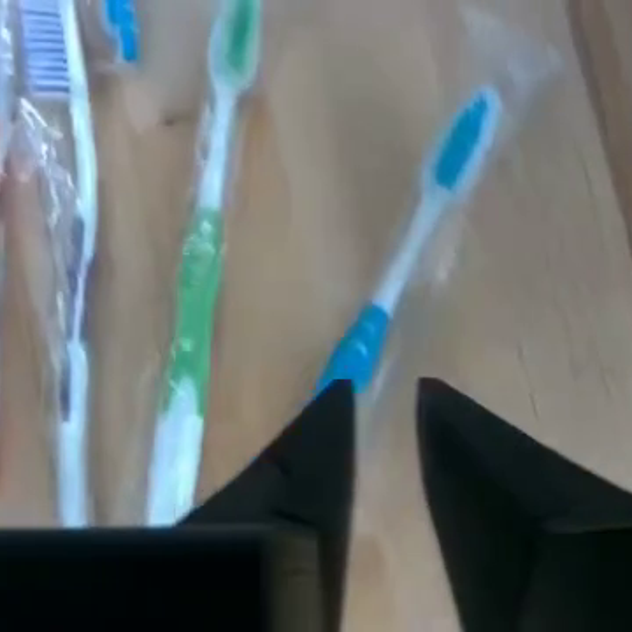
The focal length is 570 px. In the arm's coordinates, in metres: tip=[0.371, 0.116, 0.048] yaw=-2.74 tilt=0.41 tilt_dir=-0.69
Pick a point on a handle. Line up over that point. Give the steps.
Handle: pixel (353, 362)
Going straight down, the gripper lands at: (417, 375)
Error right in the picture ≈ -0.017 m
Error up in the picture ≈ 0.004 m
Picture right, in the arm's axes = (cos(yaw), sin(yaw)) = (cos(-2.74), sin(-2.74)) = (-0.920, -0.391)
Picture up, in the arm's axes = (-sin(yaw), cos(yaw)) = (0.391, -0.920)
Move = error right × picture right + error up × picture up = -0.017 × (-0.920, -0.391) + 0.004 × (0.391, -0.920) = (0.017, 0.003) m
Target = tip + move = (0.371, 0.116) + (0.017, 0.003) = (0.388, 0.119) m
Distance to move = √(0.017² + 0.003²) = 0.017 m
Lined up to begin with (within 0.02 m)? 0.017 < 0.02, so yes
